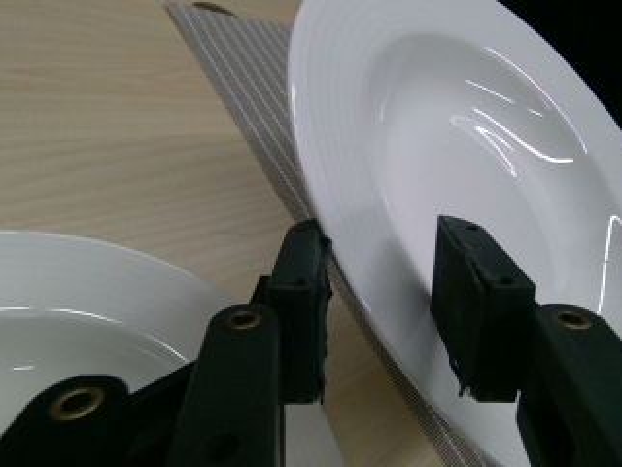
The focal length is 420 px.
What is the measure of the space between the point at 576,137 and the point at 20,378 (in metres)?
0.255

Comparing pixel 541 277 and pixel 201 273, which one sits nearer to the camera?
pixel 541 277

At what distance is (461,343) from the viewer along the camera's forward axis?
0.083 meters

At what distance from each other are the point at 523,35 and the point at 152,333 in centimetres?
21.2

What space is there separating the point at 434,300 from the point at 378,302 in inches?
0.59

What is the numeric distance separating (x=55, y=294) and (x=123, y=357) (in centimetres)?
3.3

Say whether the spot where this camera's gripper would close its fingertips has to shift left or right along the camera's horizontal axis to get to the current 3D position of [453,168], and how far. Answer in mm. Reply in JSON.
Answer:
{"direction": "right", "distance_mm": 41}

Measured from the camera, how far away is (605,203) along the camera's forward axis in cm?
19.3

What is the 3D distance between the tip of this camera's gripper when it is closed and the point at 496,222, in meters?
0.089

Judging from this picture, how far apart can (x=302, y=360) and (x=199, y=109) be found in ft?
0.874

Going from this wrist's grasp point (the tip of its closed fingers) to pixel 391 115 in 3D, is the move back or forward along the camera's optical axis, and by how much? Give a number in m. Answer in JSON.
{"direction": "forward", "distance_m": 0.048}

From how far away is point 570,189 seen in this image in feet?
0.643

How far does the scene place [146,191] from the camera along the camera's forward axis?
9.77 inches

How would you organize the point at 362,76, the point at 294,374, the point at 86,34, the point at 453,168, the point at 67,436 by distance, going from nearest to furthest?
the point at 67,436 < the point at 294,374 < the point at 362,76 < the point at 453,168 < the point at 86,34

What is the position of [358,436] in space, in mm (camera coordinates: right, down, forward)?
(25, 105, 215)

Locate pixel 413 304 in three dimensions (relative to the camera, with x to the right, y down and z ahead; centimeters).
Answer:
(2.4, 1.7, 9.9)

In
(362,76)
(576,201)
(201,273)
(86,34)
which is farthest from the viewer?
(86,34)

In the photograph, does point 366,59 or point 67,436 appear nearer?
point 67,436

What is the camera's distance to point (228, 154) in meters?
0.294

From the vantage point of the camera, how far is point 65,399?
60 millimetres

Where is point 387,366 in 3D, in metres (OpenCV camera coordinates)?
(0.046, 0.079, 0.247)

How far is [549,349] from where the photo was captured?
0.199 ft

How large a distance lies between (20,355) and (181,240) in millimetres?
98

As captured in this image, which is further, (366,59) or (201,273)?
(201,273)

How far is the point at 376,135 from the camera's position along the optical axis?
0.146 metres

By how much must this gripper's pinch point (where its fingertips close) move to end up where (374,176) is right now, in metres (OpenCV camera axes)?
(-0.001, -0.024, 0.008)

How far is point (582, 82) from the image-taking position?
0.206 meters
